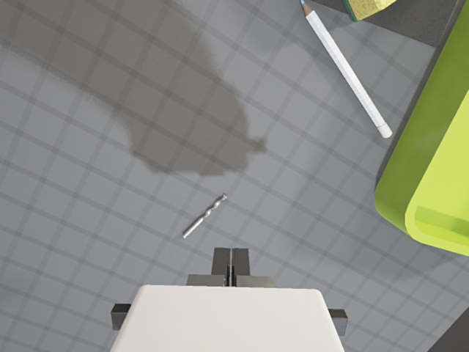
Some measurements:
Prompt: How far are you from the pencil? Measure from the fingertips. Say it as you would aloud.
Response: Seventeen centimetres.

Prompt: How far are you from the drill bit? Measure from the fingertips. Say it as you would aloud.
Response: Nine centimetres.

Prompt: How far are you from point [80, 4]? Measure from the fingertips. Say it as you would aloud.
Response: Twenty centimetres.

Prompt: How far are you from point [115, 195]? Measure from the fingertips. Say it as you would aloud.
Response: Thirteen centimetres.

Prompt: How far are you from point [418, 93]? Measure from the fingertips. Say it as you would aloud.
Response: Twenty-one centimetres.

